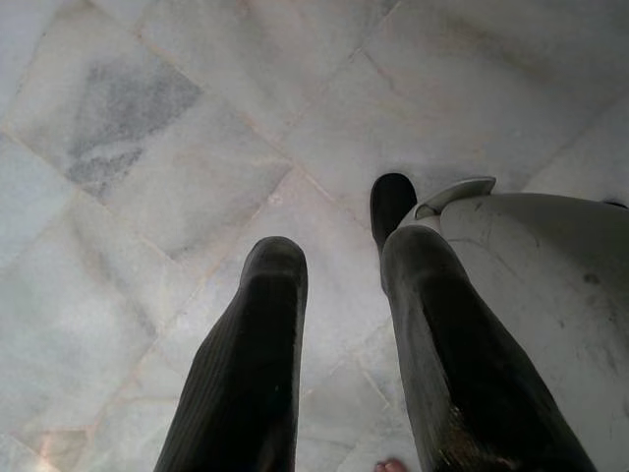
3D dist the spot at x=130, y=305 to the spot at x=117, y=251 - 9.2 cm.
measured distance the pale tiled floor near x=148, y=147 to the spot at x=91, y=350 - 36.0 cm.
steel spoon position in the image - Not in view.
